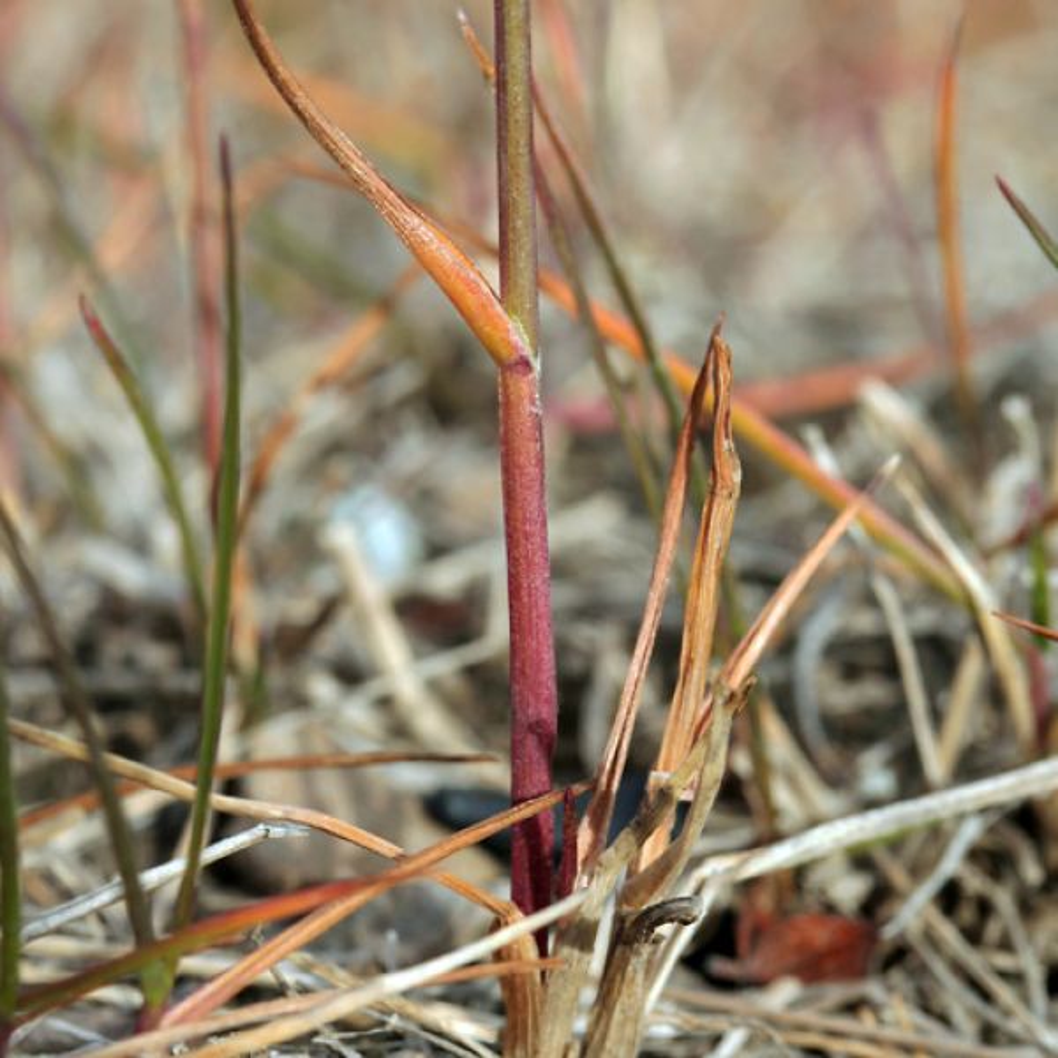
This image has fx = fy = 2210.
<question>Give me a length estimate for the dried leaf sheath at pixel column 642, row 639. I need it in cm.</question>
<answer>2.4</answer>
<question>what depth is the dried leaf sheath at pixel column 642, row 639 at
I need it in cm.</question>
<answer>10.1</answer>
